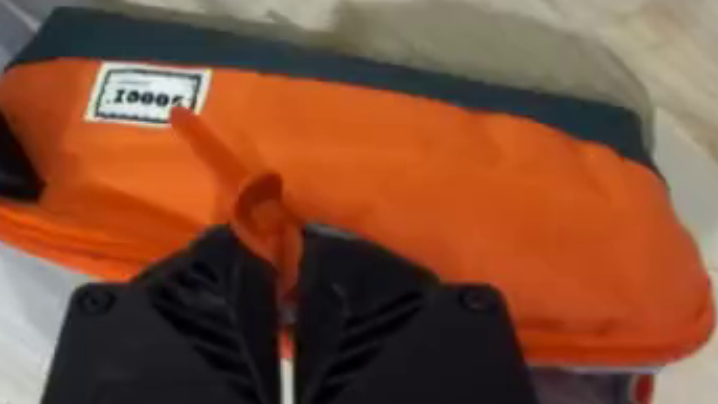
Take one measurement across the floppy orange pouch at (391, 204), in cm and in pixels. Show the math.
Actual size ≈ 22.3 cm
Opposite edges: (15, 61), (711, 326)
Size in pixels = √((711 − 15)² + (326 − 61)²) = 745 px
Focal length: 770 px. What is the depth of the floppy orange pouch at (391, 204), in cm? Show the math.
Depth = focal length × actual size ÷ size in pixels = 770 × 22.3 ÷ 745 = 23.0 cm
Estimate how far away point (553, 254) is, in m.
0.196
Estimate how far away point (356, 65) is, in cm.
24.3
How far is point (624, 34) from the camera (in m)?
0.237
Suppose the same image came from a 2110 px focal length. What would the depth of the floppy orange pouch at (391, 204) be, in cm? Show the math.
Depth = focal length × actual size ÷ size in pixels = 2110 × 22.3 ÷ 745 = 63.2 cm
